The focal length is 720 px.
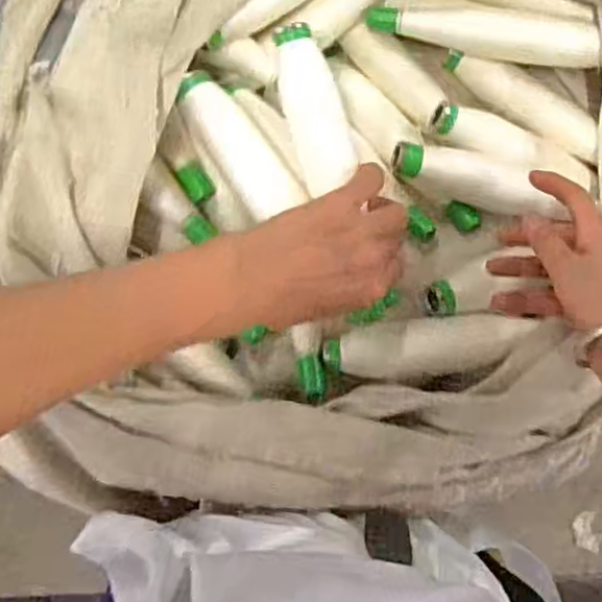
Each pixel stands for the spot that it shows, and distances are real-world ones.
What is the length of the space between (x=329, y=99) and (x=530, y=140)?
164mm

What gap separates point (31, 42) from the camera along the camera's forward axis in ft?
1.49

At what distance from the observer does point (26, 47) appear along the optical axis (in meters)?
0.45

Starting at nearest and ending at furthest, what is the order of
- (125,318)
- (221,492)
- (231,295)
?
(125,318), (231,295), (221,492)

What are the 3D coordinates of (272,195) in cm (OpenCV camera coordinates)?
(-1.7, -7.0, 46.6)

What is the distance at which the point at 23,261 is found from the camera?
45.6 cm

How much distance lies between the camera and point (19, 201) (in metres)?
0.45

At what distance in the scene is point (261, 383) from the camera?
0.56 meters

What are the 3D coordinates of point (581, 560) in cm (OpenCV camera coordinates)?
(45.8, 41.1, 120.4)

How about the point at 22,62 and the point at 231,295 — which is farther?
the point at 22,62

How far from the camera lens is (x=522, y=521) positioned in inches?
49.30

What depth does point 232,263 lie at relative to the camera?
0.40m

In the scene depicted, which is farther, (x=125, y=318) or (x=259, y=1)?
(x=259, y=1)

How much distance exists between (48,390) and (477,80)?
366 mm

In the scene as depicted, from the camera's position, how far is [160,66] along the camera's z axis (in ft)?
1.51

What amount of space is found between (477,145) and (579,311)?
0.18 m

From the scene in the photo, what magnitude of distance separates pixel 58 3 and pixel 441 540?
1.395ft

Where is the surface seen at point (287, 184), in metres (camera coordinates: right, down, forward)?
(-0.008, -0.078, 0.469)

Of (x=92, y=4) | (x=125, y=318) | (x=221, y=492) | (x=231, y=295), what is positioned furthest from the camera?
(x=221, y=492)

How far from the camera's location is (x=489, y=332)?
1.618 feet

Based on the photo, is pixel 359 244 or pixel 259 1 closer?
pixel 359 244

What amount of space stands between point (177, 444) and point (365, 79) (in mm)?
296

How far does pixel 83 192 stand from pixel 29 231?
0.04 metres
